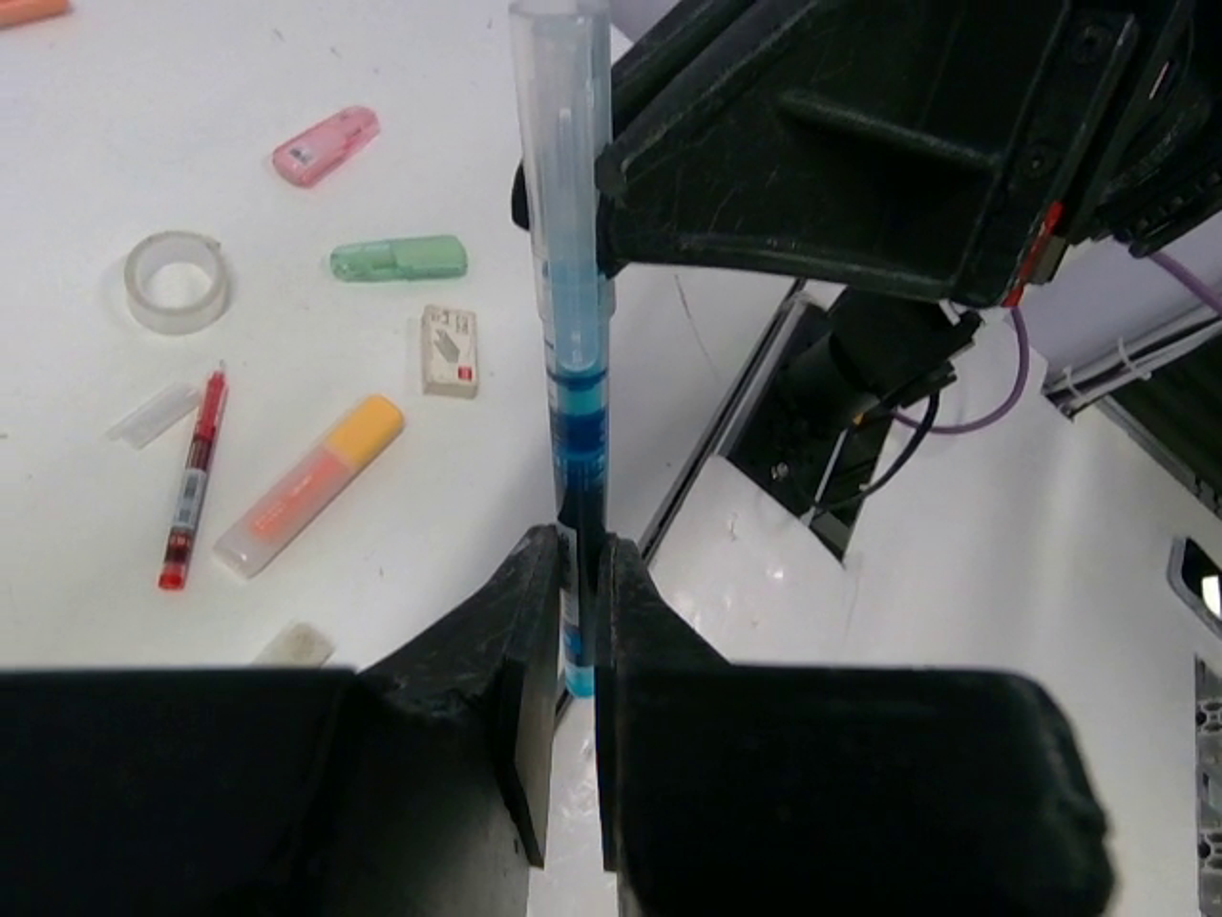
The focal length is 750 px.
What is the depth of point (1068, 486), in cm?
71.4
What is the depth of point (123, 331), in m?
0.378
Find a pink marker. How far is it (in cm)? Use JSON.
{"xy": [325, 146], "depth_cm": 46.8}
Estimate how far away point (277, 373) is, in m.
0.406
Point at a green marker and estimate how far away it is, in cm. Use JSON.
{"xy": [398, 256], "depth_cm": 45.9}
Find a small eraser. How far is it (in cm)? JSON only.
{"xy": [449, 350], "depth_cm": 44.5}
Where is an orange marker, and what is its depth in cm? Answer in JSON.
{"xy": [310, 486], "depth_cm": 37.5}
